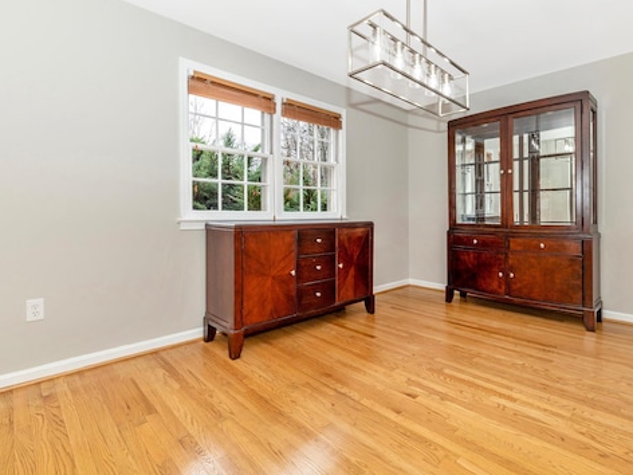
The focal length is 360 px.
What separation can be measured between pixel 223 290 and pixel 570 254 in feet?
9.19

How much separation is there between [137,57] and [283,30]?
1073 millimetres

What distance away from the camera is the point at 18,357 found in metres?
2.17

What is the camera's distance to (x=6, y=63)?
78.7 inches

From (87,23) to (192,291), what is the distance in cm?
192

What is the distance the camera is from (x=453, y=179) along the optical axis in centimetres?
368

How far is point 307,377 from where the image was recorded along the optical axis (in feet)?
7.20

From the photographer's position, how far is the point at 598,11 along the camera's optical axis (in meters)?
2.29

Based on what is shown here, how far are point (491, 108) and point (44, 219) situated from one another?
164 inches

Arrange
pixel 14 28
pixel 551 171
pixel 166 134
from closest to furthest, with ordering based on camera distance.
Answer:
pixel 14 28, pixel 166 134, pixel 551 171

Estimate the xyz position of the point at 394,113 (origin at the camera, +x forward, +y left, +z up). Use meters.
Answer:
(4.37, -1.01, 1.59)

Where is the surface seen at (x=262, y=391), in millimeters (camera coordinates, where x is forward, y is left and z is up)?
(2047, 287, -822)

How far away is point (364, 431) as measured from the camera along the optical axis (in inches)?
65.4

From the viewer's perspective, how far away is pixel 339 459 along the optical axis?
58.6 inches

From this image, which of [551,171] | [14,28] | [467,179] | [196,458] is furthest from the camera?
[467,179]

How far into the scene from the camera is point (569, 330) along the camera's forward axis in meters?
2.88

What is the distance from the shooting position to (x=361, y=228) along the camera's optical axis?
10.7ft

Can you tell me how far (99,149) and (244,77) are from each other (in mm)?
1279

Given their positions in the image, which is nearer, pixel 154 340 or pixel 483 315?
pixel 154 340

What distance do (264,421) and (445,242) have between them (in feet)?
10.4

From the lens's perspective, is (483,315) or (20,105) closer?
(20,105)

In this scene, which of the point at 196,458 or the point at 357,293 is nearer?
the point at 196,458

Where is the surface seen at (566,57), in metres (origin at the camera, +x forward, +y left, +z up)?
(3.02, -2.31, 1.66)
